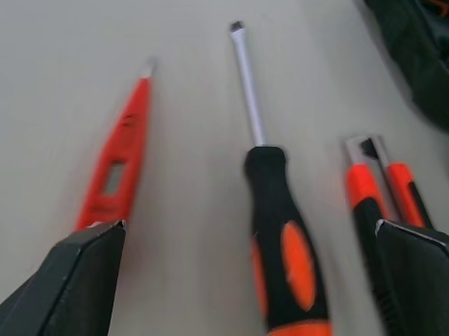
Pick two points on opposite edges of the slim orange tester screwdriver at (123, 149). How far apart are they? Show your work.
Actual size ≈ 1.8 cm
Edge pixels: (105, 143), (143, 156)
Apparent size = √((143 - 105)² + (156 - 143)²) = 40 px
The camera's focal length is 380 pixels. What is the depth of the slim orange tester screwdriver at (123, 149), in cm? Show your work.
Depth = focal length · actual size / apparent size = 380 · 1.8 / 40 = 17.1 cm
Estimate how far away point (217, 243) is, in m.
0.16
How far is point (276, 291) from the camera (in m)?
0.14
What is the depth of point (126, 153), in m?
0.17
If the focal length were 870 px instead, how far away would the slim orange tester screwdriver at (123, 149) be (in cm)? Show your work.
Depth = focal length · actual size / apparent size = 870 · 1.8 / 40 = 39.1 cm
